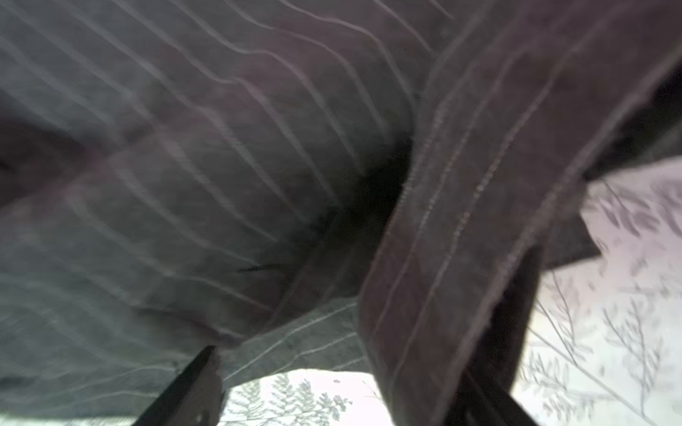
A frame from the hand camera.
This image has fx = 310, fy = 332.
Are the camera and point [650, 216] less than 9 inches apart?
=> Yes.
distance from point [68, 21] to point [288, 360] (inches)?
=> Just about 6.2 inches.
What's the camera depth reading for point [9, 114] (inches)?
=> It's roughly 4.6 inches from the lens.
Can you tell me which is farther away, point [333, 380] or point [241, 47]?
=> It would be point [333, 380].
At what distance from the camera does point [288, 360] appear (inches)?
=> The camera is 5.9 inches from point [288, 360].
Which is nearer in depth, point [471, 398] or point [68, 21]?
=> I'd say point [471, 398].
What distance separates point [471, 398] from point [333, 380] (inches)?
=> Straight line: 4.0 inches.
